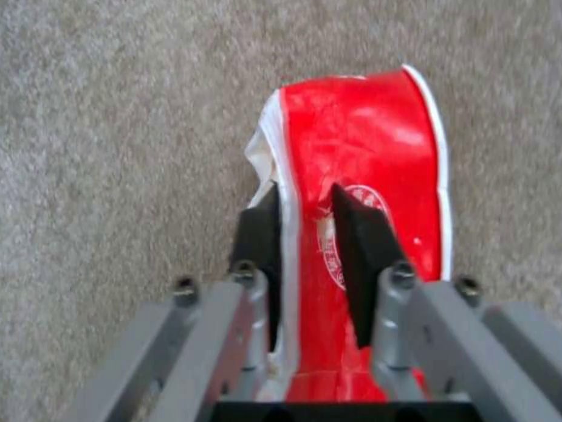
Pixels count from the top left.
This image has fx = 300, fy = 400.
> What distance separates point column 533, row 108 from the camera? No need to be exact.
18cm
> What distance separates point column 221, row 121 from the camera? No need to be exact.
19cm
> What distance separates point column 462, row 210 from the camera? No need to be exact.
18cm
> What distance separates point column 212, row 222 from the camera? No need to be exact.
19cm
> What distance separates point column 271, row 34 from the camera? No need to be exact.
20cm
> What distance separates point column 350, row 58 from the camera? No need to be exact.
19cm
